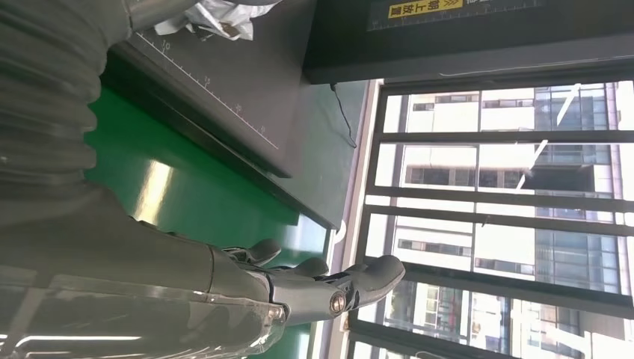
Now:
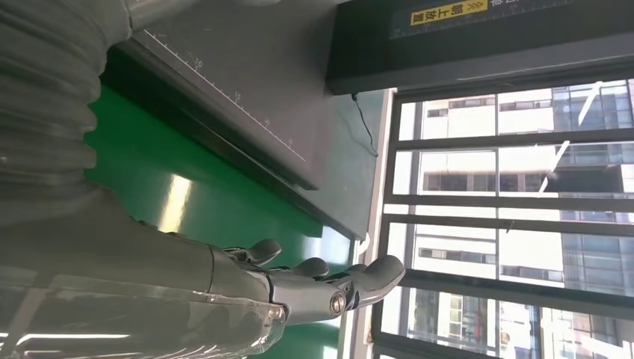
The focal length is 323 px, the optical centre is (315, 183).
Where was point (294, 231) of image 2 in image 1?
[270, 219]
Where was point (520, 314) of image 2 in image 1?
[492, 305]
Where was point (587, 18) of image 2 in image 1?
[553, 21]
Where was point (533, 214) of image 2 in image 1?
[510, 209]
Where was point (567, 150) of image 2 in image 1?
[544, 149]
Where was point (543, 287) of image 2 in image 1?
[515, 280]
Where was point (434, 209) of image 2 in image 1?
[415, 201]
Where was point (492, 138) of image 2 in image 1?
[474, 134]
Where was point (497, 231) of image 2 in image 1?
[474, 225]
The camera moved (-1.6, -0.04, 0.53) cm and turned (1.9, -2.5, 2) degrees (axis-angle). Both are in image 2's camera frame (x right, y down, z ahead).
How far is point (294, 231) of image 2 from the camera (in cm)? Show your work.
In image 1: (270, 219)
Lens distortion: small
With the camera's turn undone = (270, 219) rotated by (-1.9, 2.5, -2) degrees = (286, 231)
Disparity in x = 286 - 294 = -8 px, too small to triangulate
Estimated depth ~ 50.5 cm
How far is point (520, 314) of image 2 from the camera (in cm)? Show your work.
In image 1: (492, 305)
Lens distortion: small
With the camera's turn undone = (492, 305) rotated by (-1.9, 2.5, -2) degrees = (518, 314)
Disparity in x = 518 - 520 = -2 px, too small to triangulate
Estimated depth ~ 229.0 cm
